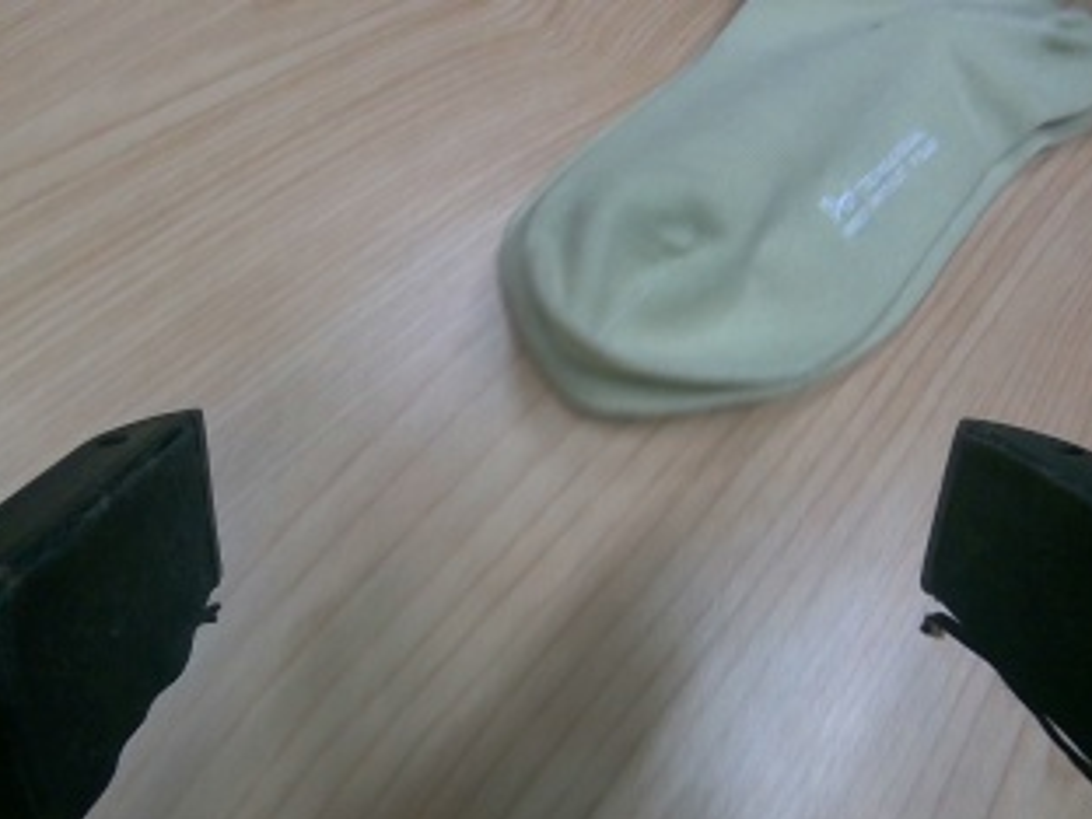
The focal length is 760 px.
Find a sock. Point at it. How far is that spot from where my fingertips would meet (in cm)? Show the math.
Where the fingertips would meet: at (565, 471), depth ~ 11.4 cm
Sock: at (726, 253), depth ~ 15.0 cm
Ahead = object depth - fingertip depth = 15.0 - 11.4 = 3.6 cm
Right of the fingertips ~ 3.5 cm
Down from the fingertips ~ -4.0 cm
Straight-line distance = sqrt(ahead**2 + right**2 + down**2) = sqrt(3.6**2 + 3.5**2 + (-4.0)**2) = 6.4 cm
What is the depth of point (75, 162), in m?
0.156
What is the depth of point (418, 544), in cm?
13.1
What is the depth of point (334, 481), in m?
0.134
